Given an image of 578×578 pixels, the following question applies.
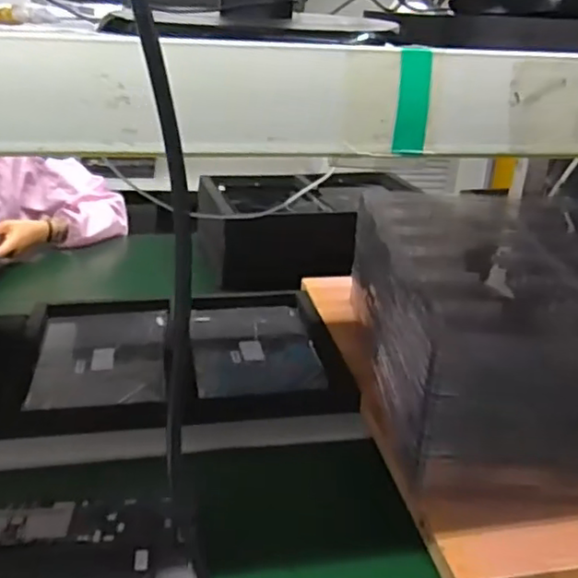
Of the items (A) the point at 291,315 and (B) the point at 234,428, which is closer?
(B) the point at 234,428

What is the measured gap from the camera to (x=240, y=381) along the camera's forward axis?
82.4 cm

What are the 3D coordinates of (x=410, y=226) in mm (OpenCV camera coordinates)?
(166, -87, 844)

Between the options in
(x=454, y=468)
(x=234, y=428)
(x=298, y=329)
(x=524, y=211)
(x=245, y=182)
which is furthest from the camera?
(x=245, y=182)

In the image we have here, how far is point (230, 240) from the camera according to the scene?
42.09 inches

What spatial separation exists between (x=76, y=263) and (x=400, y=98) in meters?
1.126

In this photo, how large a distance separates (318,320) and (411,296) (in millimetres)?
318

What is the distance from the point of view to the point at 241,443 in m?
0.691

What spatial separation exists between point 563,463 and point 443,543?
0.482 feet

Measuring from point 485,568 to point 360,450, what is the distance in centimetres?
16.7

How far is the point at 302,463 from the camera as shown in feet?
2.240

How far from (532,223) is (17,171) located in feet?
3.287

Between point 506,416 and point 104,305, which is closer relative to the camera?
point 506,416

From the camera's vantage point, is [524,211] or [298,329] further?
[524,211]

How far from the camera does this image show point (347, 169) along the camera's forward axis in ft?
4.494

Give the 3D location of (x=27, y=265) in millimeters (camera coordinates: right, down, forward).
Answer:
(-526, -49, 1240)

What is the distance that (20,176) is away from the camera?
1255 mm

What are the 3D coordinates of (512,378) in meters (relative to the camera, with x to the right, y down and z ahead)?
(0.216, 0.085, 0.611)

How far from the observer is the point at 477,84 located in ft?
0.958

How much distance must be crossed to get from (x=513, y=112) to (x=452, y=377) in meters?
0.366

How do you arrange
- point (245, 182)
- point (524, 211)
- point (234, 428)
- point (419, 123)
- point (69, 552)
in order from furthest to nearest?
point (245, 182), point (524, 211), point (234, 428), point (69, 552), point (419, 123)

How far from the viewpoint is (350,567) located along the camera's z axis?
1.972ft

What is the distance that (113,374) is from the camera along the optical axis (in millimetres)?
826
